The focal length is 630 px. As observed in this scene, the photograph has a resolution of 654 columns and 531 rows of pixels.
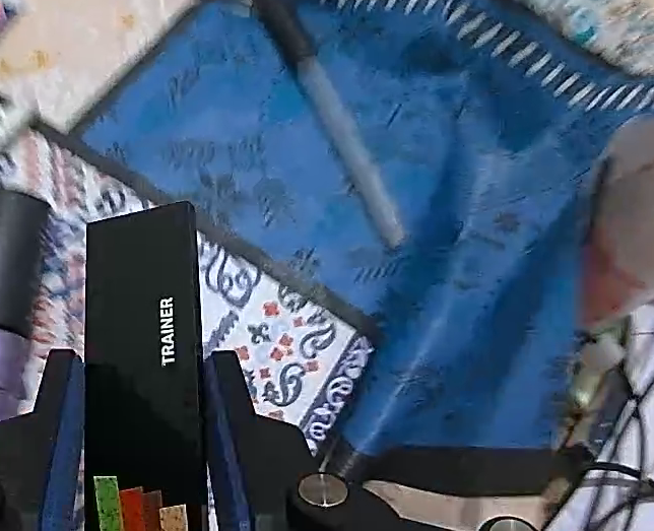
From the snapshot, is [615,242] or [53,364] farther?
[615,242]

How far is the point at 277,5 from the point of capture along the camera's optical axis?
0.806 feet

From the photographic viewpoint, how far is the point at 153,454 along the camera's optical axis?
108 mm

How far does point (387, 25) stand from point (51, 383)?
24.5 centimetres

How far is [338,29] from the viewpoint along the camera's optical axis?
0.976 ft

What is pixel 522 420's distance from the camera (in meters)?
0.173

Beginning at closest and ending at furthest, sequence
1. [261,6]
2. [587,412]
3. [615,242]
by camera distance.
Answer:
1. [261,6]
2. [615,242]
3. [587,412]

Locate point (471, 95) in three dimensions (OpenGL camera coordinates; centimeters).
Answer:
(7.2, 7.7, -28.7)

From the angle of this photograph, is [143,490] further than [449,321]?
No

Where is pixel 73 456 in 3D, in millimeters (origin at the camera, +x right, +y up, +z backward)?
(-38, -31, -89)

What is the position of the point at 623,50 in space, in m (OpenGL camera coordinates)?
(0.161, 0.102, -0.287)

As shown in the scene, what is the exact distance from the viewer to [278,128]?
22.6 cm

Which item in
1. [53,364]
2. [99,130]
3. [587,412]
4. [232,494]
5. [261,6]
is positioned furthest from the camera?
[587,412]

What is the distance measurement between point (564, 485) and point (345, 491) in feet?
0.797

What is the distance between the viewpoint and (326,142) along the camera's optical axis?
0.228m

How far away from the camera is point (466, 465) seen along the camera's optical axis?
17.6cm

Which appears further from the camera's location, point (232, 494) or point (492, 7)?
point (492, 7)

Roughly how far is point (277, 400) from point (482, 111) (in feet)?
0.579

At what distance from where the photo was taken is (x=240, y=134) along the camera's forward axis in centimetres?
22.1

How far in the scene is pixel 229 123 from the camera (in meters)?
0.222

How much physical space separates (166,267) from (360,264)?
98 millimetres

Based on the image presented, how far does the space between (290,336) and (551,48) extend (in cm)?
20.1

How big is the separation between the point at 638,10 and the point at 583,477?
0.231m
